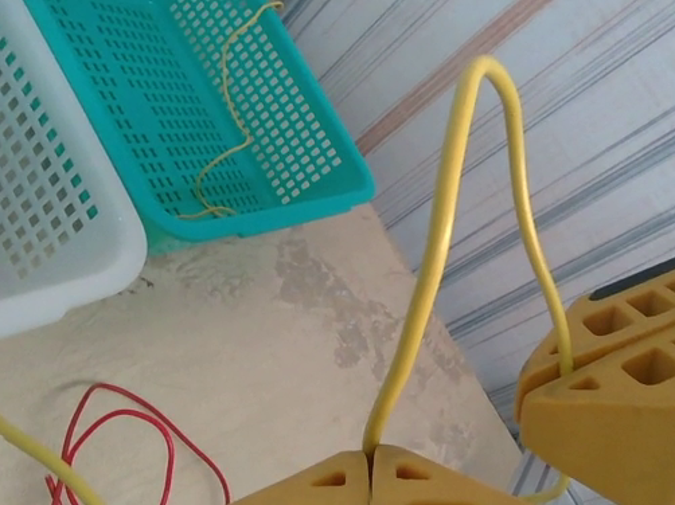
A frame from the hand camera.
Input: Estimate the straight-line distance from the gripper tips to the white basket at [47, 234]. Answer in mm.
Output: 290
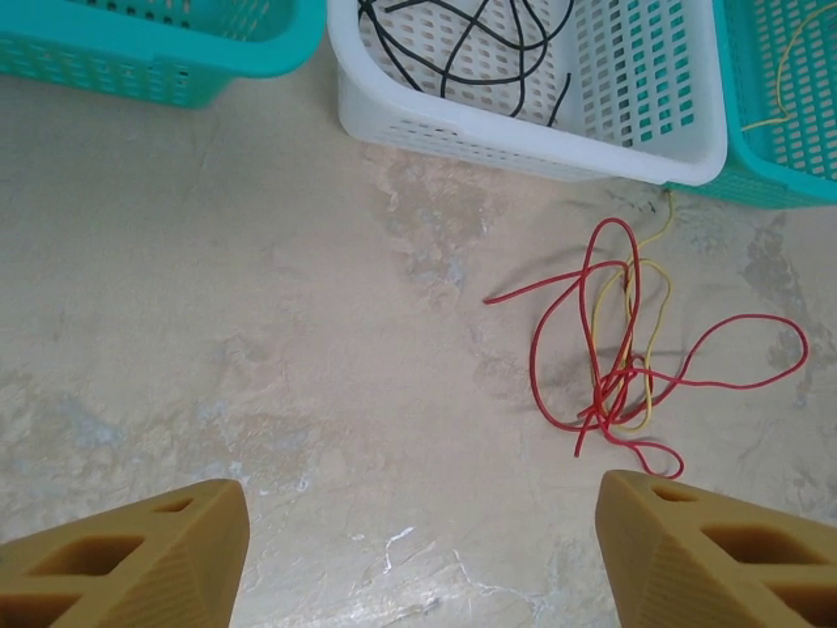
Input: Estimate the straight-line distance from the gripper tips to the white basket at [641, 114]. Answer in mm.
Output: 360
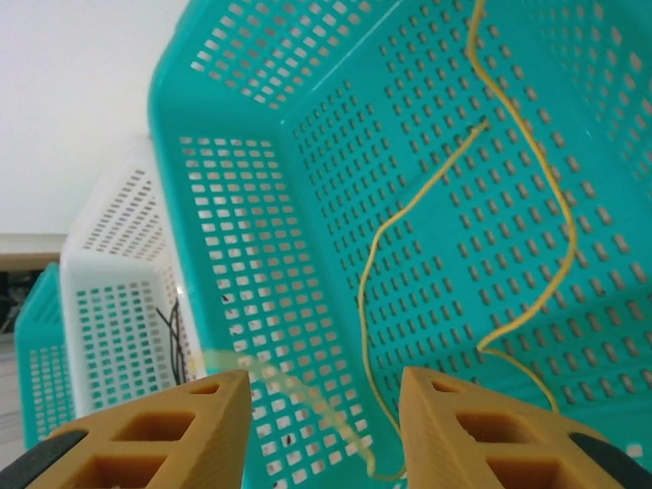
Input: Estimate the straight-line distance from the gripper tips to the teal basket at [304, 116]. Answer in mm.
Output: 278
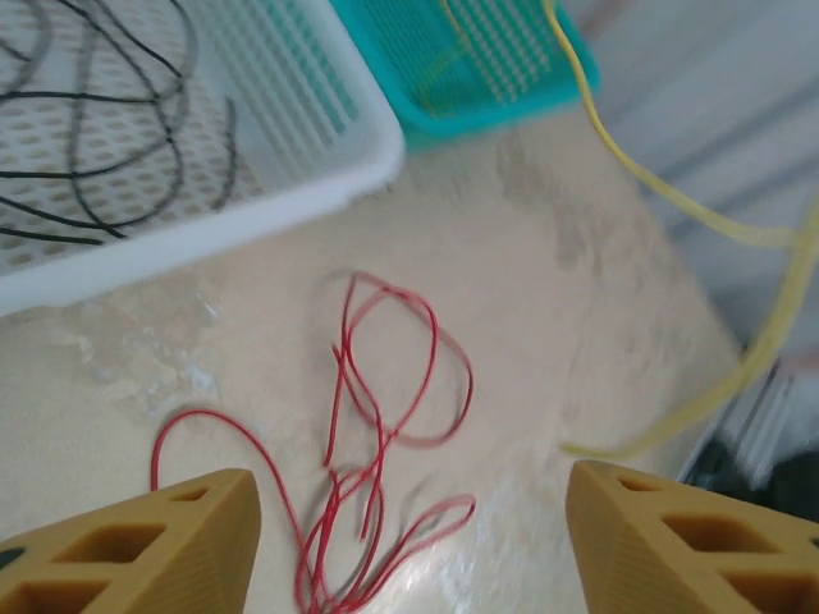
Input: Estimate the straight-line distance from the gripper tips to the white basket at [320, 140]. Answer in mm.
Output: 276
